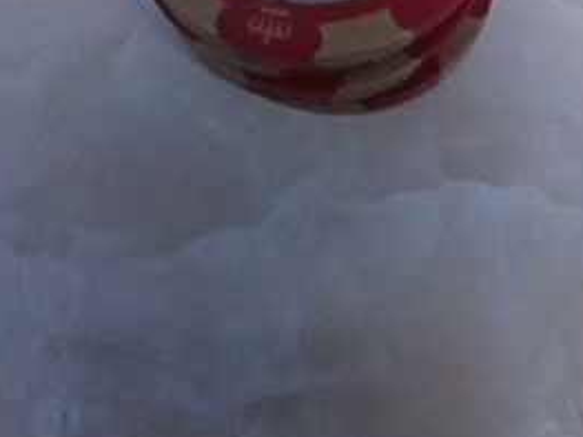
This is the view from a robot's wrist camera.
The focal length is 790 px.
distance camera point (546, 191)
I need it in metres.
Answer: It's 0.095 m away.
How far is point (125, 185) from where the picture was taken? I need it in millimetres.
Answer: Close to 99 mm.
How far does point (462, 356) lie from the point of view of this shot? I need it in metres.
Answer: Looks like 0.094 m.
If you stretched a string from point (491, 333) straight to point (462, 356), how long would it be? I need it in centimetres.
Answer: Around 0.5 cm, point to point.
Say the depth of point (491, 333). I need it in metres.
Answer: Roughly 0.094 m.
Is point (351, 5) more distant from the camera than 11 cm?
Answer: no
